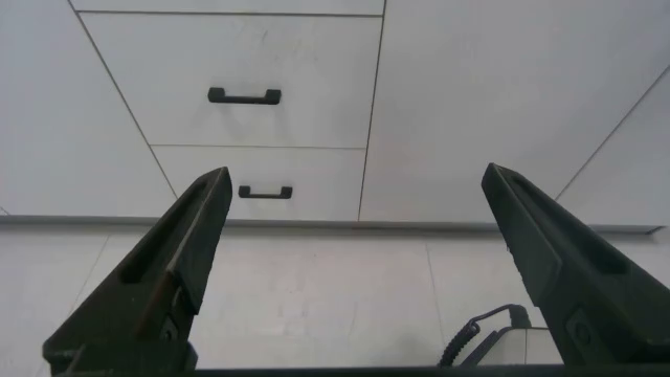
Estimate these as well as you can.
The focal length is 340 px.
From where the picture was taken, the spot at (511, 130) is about 55.3 centimeters away.
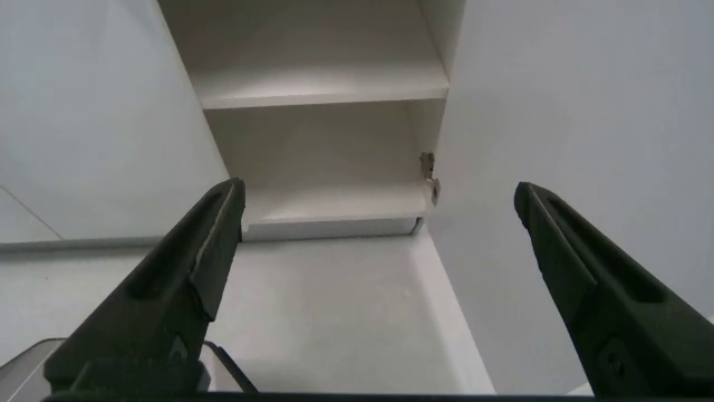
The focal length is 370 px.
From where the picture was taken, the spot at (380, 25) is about 69.3 centimeters away.
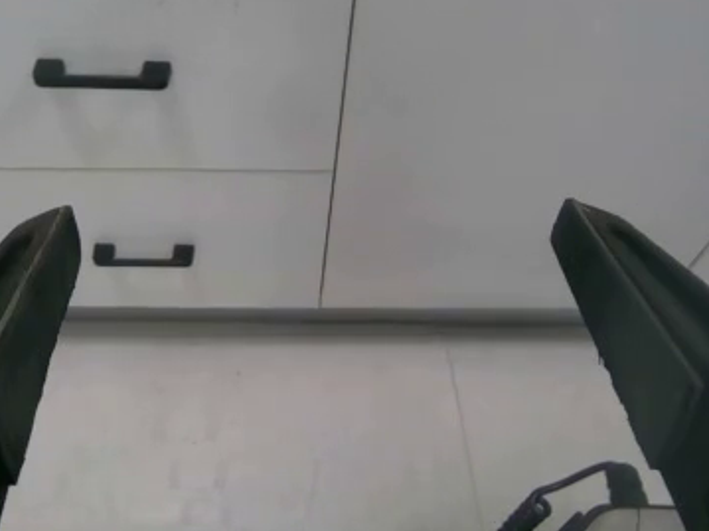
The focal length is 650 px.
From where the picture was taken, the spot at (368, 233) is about 66.4 centimeters away.
